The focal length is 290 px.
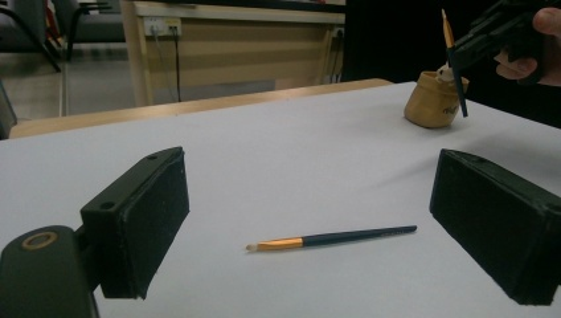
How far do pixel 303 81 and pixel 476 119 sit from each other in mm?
1606

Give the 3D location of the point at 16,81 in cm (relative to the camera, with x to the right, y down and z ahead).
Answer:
(-220.2, -64.5, 238.0)

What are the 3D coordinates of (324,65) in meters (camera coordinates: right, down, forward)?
(0.312, -0.654, 2.013)

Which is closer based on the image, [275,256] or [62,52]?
[275,256]

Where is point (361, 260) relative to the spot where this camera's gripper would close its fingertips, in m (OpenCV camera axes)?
(0.054, 0.078, 0.113)

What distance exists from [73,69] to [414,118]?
3.27 metres

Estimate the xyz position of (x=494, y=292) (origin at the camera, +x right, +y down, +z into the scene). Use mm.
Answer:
(158, 99, 211)

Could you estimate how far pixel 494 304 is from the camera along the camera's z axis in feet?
0.66

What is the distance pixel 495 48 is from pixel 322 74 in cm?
179.4

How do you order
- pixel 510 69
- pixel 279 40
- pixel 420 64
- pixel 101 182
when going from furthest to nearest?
pixel 279 40 → pixel 420 64 → pixel 510 69 → pixel 101 182

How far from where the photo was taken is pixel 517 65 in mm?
345

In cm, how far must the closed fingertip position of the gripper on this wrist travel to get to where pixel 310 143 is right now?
27.7

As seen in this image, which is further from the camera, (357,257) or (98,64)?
(98,64)

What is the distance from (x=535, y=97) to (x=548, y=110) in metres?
0.05

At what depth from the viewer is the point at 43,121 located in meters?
0.41

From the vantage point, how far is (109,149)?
327 mm

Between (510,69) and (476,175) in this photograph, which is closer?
(476,175)

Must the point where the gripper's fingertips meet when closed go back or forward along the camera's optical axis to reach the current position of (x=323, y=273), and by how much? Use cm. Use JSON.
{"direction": "forward", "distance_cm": 9.9}

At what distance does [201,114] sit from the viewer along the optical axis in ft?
1.42

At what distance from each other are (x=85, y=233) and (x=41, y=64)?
3.71 m

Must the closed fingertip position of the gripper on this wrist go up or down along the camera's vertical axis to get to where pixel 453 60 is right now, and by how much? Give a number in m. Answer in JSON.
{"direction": "up", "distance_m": 0.113}

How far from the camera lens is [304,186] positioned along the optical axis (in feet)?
0.99

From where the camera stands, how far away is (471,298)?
204 mm

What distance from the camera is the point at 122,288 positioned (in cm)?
7.0

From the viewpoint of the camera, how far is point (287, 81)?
2.00 metres

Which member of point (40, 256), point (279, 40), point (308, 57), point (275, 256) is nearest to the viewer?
point (40, 256)

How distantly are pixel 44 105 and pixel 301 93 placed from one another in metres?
2.23
